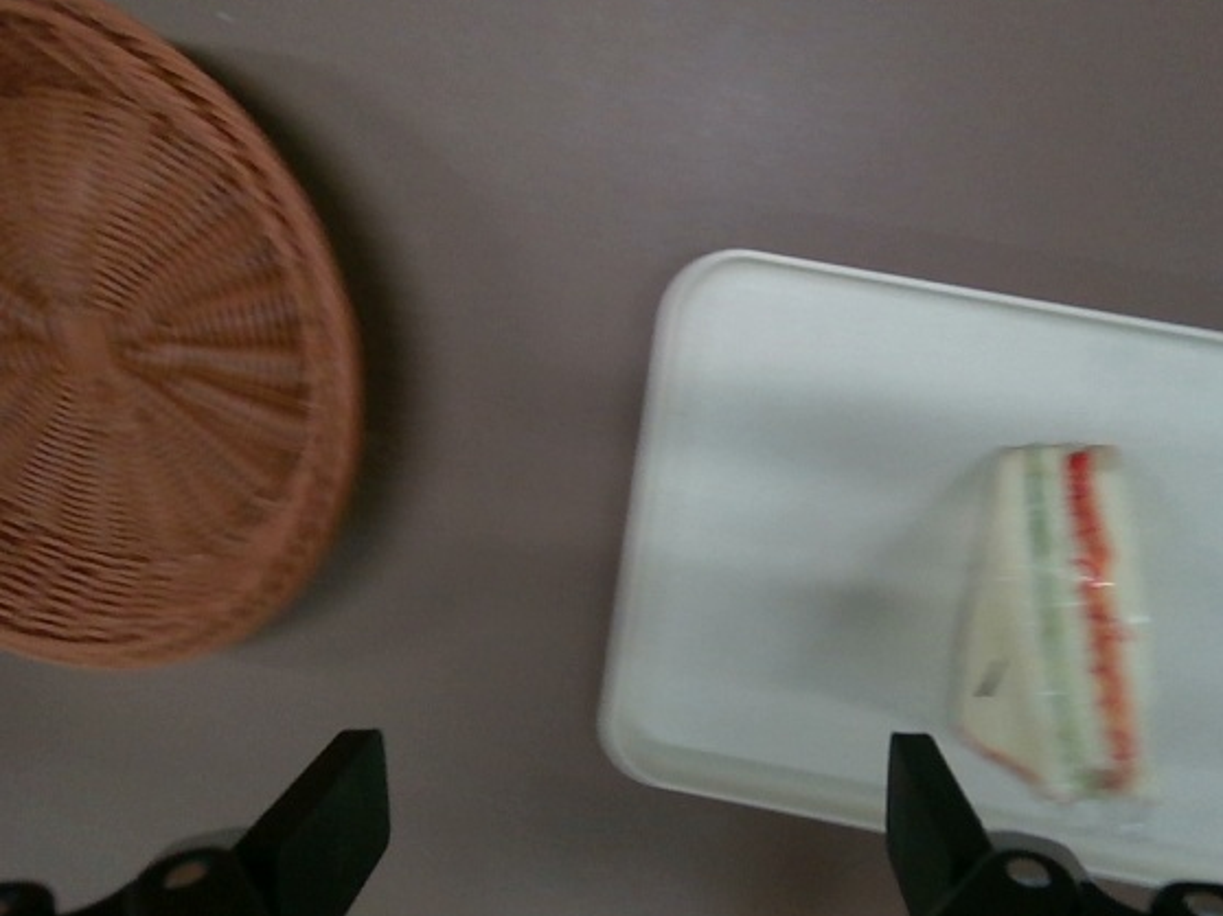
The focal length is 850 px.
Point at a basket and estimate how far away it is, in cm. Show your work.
Pixel: (183, 364)
Edge pixels: (179, 55), (179, 658)
Size in the image = 658 − 55 = 603 px
Physical size ≈ 25.2 cm
Depth = focal length × physical size / size in the image = 850 × 25.2 / 603 = 35.5 cm
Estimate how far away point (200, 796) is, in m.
0.47
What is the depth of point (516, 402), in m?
0.39
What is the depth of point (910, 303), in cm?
36.2
